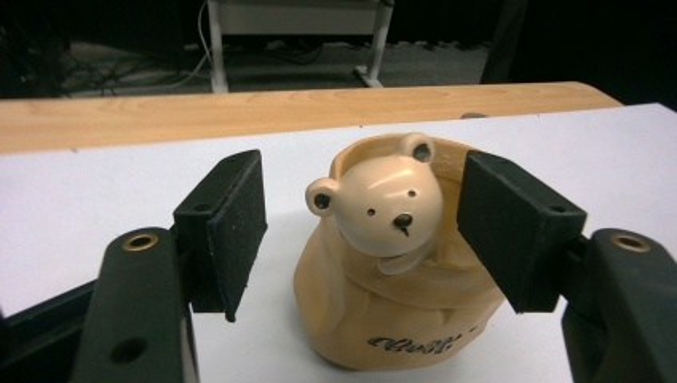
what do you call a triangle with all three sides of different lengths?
it's called a scalene triangle.
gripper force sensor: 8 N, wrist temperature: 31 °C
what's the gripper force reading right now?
8 N
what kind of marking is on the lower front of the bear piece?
there's dark, cursive-style lettering on it.
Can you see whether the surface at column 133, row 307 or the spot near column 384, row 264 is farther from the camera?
The spot near column 384, row 264 is the more distant one.
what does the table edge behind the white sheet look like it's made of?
light wood or wood laminate
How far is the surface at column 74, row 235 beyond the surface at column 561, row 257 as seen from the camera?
Estimated 4.1in.
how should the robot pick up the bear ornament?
gently, around its sides
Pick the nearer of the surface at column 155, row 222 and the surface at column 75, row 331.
That would be the surface at column 75, row 331.
